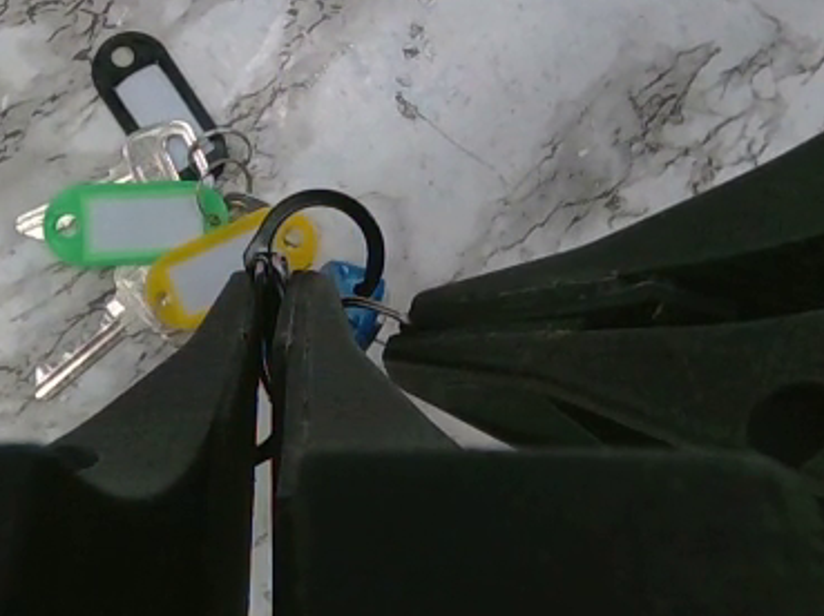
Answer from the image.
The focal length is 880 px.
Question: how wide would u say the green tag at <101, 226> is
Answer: The green tag at <101, 226>: about 0.8 in.

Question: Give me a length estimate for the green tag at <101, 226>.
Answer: close to 1.9 in

